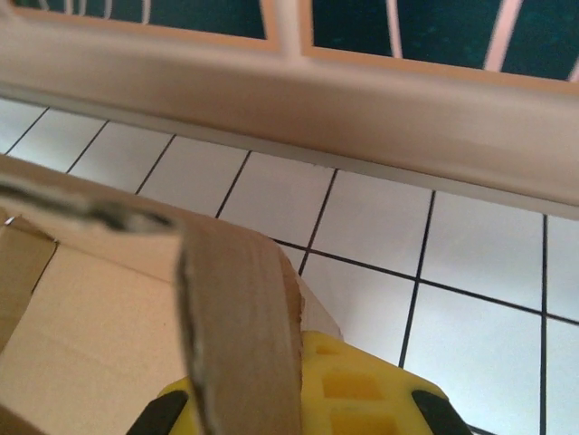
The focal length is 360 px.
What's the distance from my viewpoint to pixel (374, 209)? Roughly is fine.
About 14 in.

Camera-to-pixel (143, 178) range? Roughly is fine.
About 16 in.

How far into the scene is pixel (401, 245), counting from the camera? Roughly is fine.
About 13 in.

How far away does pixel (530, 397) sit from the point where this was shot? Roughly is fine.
About 10 in.

